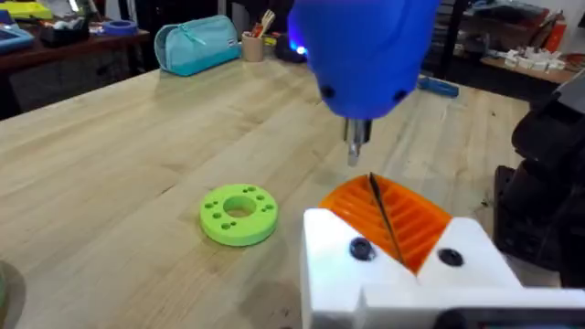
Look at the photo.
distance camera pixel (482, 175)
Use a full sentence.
Seen from the camera, pixel (482, 175) lies at a depth of 515 mm.

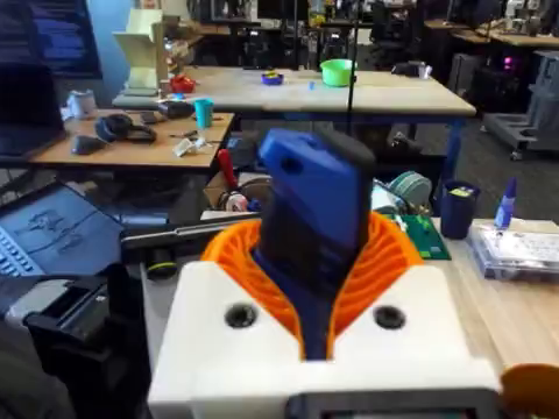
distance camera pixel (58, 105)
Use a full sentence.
Seen from the camera, pixel (58, 105) lies at a depth of 1612 mm.

